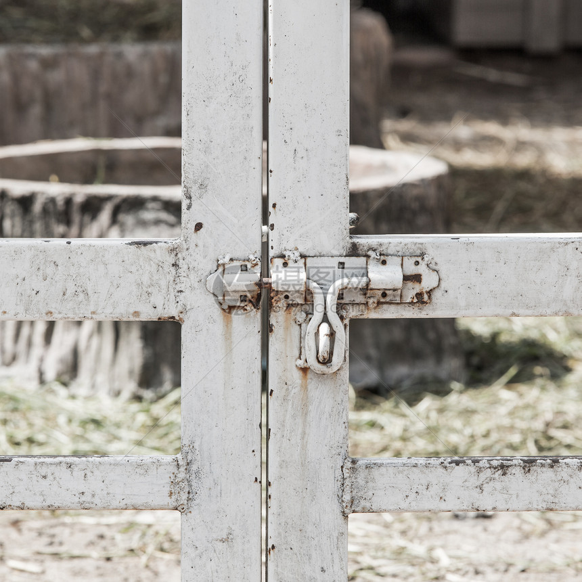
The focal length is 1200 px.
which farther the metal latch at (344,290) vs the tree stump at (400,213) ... the tree stump
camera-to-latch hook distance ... 741 millimeters
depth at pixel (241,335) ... 749 millimeters
